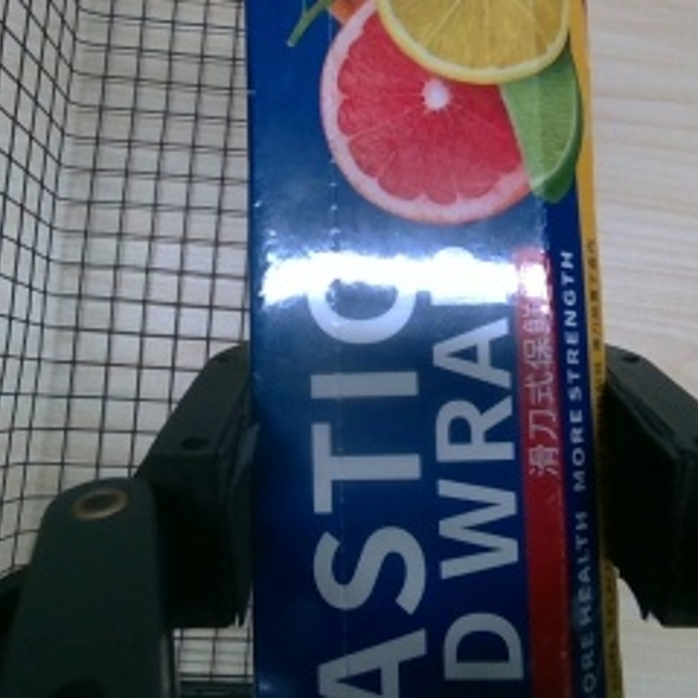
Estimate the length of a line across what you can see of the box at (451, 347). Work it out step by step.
Physical size ≈ 4.3 cm
Edges: (254, 350), (600, 346)
Size in the image = √((600 - 254)² + (350 - 346)²) = 346 px
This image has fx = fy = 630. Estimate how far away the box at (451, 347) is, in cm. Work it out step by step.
Depth = focal length × physical size / size in the image = 630 × 4.3 / 346 = 7.8 cm
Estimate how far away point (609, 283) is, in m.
0.272
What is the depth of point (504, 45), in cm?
8.1
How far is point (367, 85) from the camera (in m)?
0.080
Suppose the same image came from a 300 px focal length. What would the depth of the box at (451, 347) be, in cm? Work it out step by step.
Depth = focal length × physical size / size in the image = 300 × 4.3 / 346 = 3.7 cm
